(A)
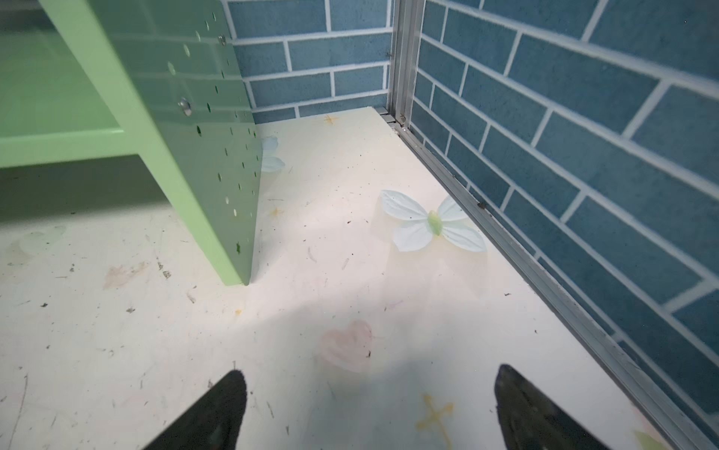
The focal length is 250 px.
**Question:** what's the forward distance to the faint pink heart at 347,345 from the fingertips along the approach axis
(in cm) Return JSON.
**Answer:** {"answer_cm": 6}

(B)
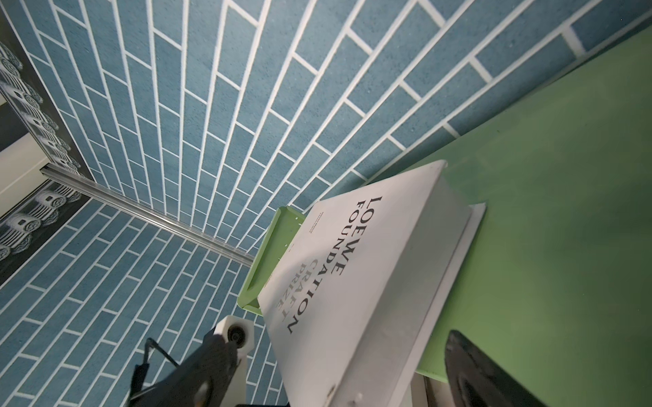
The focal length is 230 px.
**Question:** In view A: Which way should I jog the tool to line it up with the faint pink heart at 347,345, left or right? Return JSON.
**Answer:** {"answer": "left"}

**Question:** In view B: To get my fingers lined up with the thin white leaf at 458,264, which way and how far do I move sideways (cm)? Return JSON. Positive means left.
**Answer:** {"left_cm": -9}

